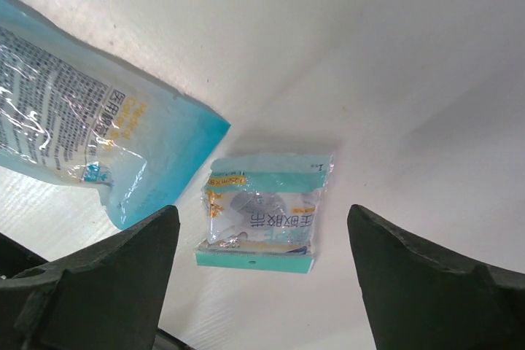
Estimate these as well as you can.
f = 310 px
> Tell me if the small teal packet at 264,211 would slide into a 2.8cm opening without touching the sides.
No.
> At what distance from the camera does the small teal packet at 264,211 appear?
~17.4cm.
